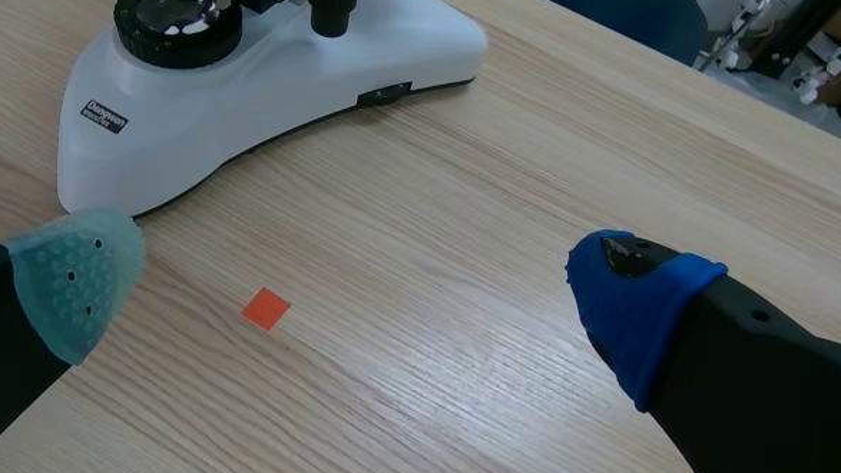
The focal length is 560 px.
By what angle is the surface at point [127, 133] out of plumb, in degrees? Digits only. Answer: 72
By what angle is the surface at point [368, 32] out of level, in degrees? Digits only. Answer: 20
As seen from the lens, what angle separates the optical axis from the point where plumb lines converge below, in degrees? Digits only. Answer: 34
